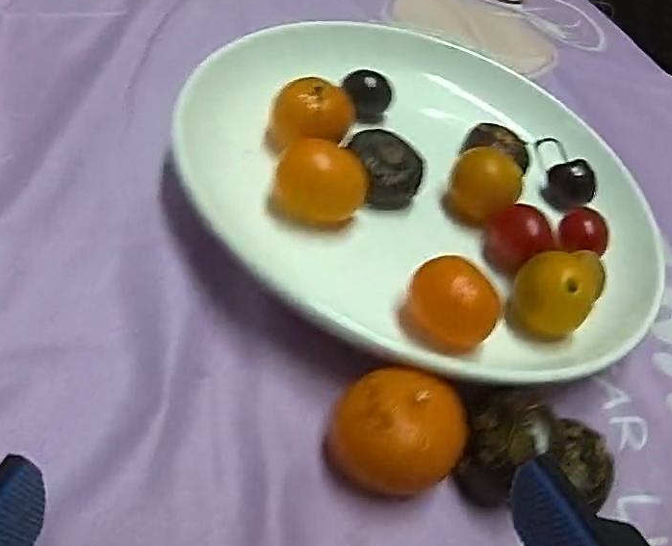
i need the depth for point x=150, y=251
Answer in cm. 24 cm
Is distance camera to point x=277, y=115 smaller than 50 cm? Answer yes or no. Yes
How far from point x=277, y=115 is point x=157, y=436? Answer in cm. 16 cm
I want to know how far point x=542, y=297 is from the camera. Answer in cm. 24 cm
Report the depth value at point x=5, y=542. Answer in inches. 3 in
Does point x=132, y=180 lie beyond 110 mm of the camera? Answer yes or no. Yes
